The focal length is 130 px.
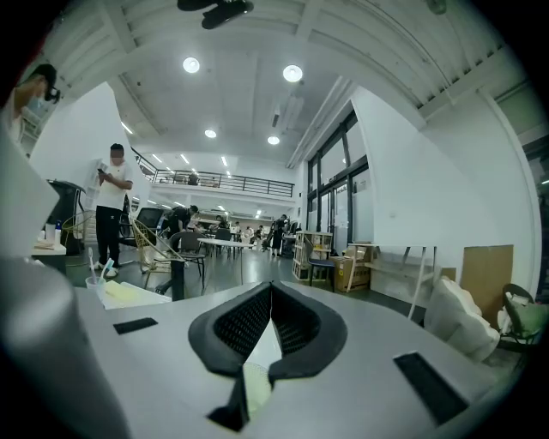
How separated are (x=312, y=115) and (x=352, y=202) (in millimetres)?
3282

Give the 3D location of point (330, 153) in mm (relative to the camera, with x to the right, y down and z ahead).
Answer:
(1898, -2130, 3912)

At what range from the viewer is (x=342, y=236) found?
3146mm

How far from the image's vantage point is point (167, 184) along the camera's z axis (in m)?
5.004

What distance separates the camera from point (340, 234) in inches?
126.95

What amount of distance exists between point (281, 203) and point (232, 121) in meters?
4.025

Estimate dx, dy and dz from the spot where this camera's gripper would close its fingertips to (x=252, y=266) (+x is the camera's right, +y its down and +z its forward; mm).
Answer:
(-505, 1111, 2824)

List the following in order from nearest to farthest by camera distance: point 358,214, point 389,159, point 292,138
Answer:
point 389,159, point 358,214, point 292,138

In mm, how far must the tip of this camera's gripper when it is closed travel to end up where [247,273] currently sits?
2537

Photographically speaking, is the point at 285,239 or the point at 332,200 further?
the point at 285,239

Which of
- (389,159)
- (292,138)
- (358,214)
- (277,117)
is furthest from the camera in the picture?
(292,138)

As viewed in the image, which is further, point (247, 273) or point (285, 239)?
point (285, 239)

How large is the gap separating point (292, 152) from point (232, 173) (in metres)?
3.014

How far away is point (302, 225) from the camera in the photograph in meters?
4.935

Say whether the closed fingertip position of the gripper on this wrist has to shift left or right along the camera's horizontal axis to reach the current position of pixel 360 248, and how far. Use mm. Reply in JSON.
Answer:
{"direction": "right", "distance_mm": 1430}

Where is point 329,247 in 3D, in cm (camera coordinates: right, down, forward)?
(100.1, 54.7, 220.0)

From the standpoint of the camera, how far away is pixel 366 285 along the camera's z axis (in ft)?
5.610

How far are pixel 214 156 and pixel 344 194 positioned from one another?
5971 millimetres

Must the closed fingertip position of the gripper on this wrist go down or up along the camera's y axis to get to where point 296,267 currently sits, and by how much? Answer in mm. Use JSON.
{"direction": "down", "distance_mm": 900}

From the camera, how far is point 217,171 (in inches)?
241.44

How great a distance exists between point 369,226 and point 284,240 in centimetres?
283.2

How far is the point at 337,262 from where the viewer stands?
1.818 m

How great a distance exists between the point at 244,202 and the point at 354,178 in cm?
438.4

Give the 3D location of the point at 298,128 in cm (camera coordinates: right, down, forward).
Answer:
(93.9, -339.0, 432.8)

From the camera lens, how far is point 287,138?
4914 millimetres

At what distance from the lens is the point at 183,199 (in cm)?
556.8

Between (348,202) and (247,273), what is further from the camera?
(348,202)
